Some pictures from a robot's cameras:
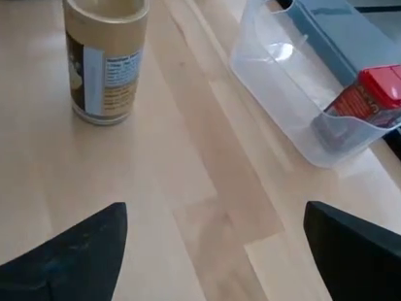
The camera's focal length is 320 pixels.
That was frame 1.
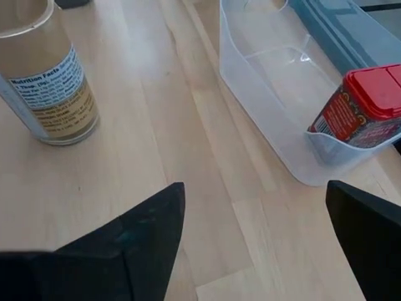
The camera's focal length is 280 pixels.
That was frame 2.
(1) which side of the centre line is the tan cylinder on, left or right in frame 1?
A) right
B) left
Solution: B)
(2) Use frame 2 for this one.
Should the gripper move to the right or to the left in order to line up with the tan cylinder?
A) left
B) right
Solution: A)
